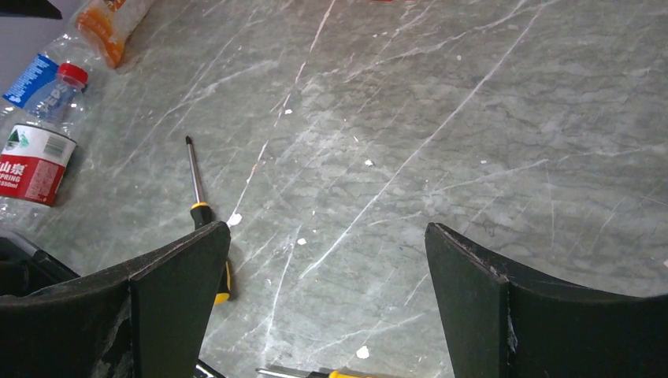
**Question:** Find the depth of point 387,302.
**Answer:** about 27.2 cm

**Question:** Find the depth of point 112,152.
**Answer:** about 44.0 cm

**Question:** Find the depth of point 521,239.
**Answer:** about 25.5 cm

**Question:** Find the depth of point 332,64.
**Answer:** about 36.7 cm

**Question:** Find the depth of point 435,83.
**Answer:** about 32.0 cm

